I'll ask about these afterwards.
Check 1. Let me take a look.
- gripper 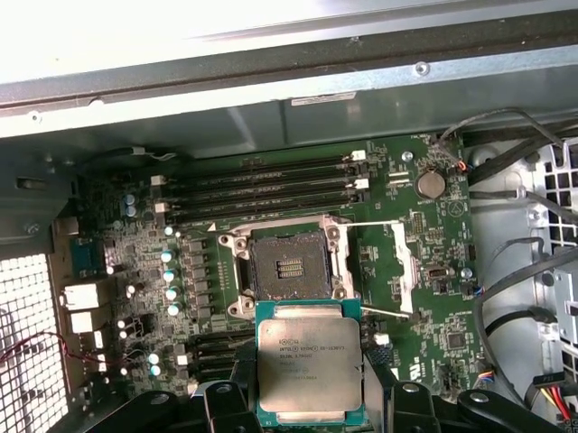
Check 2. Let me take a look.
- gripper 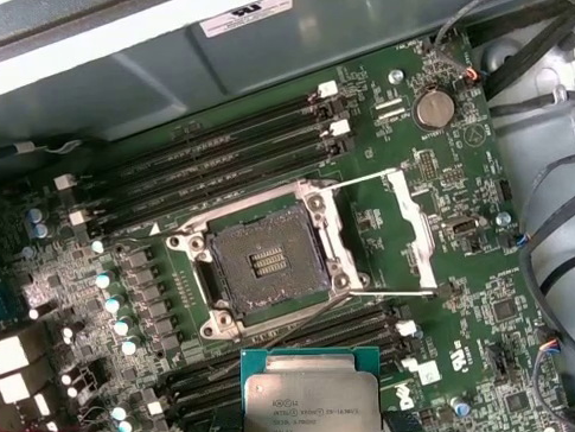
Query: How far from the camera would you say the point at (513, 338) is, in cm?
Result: ~27.3 cm
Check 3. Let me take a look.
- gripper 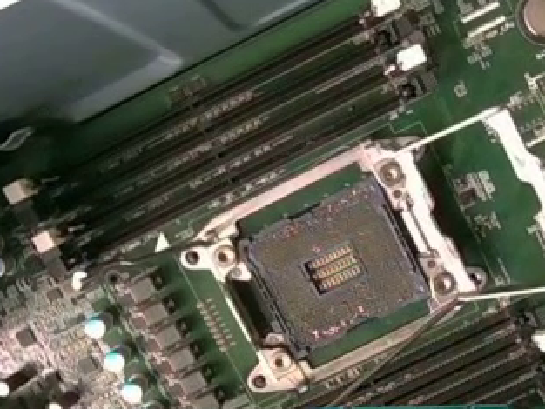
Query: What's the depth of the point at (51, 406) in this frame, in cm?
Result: ~28.0 cm
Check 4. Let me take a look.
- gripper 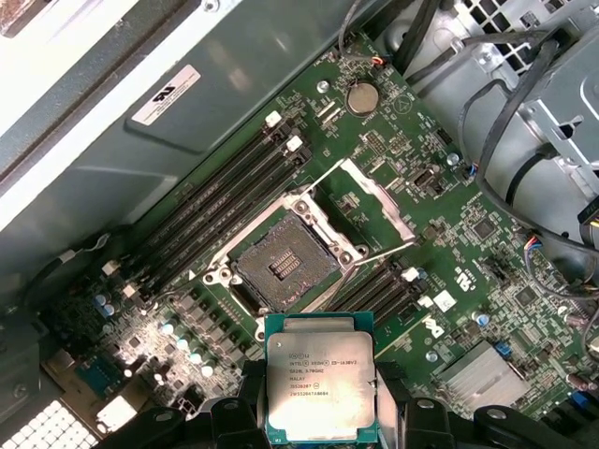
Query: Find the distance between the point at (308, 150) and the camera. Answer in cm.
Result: ~24.8 cm
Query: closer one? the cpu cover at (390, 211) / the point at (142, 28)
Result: the point at (142, 28)
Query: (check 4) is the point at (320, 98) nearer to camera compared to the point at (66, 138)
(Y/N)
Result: N
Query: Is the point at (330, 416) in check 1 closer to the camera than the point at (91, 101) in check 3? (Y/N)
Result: Y
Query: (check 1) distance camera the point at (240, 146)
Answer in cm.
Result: ~24.5 cm
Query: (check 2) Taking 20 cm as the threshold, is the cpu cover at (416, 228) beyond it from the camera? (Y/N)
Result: Y
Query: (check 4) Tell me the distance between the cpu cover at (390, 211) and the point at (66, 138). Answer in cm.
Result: ~19.8 cm
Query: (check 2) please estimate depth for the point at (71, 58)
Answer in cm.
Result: ~11.5 cm
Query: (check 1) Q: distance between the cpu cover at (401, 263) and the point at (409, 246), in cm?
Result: ~1.5 cm
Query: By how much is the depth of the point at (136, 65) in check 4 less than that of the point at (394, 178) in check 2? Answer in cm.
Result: 16.0 cm
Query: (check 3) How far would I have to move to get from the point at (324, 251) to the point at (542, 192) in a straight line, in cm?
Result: ~8.6 cm
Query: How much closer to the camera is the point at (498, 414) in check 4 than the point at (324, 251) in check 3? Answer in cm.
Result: 16.1 cm
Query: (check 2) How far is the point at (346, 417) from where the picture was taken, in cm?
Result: ~13.9 cm
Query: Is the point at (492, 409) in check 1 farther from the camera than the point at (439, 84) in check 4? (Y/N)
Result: N
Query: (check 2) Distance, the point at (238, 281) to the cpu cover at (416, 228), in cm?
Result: ~10.6 cm
